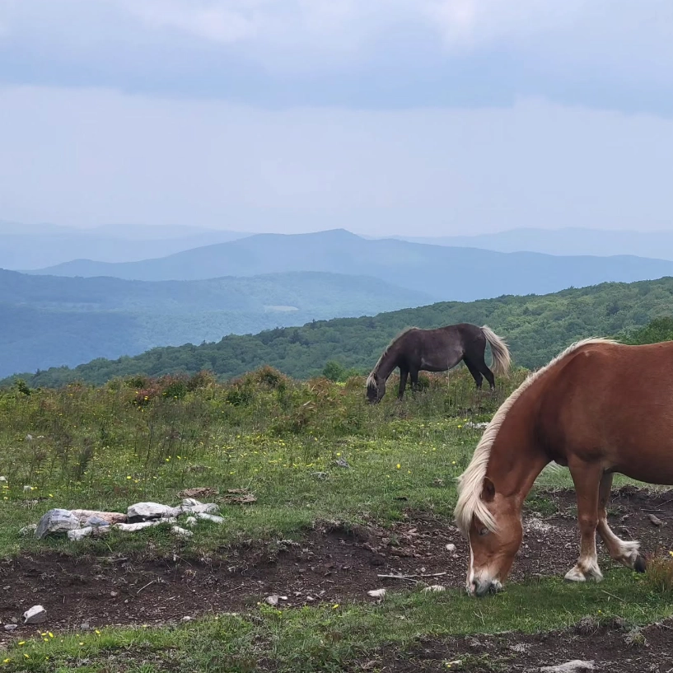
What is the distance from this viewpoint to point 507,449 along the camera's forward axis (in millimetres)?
7227

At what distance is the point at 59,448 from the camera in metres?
12.0

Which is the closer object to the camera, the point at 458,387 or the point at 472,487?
the point at 472,487

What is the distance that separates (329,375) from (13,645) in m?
21.0

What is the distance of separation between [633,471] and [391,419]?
28.8 ft

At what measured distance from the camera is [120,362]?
5406 centimetres

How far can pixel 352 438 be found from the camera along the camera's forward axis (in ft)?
45.2

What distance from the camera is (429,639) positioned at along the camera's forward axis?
564cm

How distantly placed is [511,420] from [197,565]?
3.28 metres

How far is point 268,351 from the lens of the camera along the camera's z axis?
51750 mm

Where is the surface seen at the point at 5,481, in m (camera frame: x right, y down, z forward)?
(-4.29, 1.88, 10.83)

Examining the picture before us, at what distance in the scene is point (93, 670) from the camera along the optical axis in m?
5.34

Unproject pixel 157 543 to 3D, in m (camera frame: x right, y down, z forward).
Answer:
(-1.76, 2.03, 8.21)

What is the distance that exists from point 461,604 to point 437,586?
676 mm

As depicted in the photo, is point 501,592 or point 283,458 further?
point 283,458

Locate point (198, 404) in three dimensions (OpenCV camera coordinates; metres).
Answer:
(-2.70, 1.33, 16.30)

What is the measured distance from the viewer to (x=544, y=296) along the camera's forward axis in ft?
196

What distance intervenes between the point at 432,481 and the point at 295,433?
12.7 feet

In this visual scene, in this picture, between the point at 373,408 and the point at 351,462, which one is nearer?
the point at 351,462

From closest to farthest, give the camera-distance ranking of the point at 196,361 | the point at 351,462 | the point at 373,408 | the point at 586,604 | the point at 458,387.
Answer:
the point at 586,604, the point at 351,462, the point at 373,408, the point at 458,387, the point at 196,361

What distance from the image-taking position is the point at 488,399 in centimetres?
1730

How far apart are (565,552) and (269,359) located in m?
41.7

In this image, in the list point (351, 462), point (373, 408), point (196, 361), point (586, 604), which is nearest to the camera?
point (586, 604)
